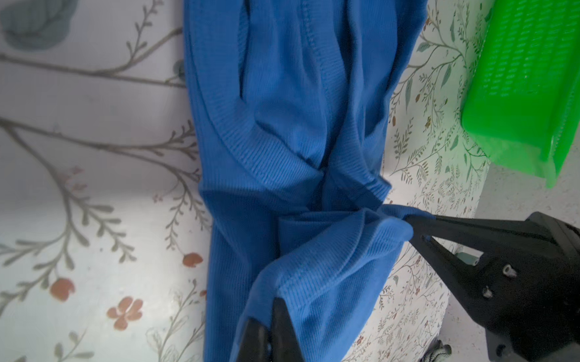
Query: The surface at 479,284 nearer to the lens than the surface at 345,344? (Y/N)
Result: N
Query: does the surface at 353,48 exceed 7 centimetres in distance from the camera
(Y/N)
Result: Y
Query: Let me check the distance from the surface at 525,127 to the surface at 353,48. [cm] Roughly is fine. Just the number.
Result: 28
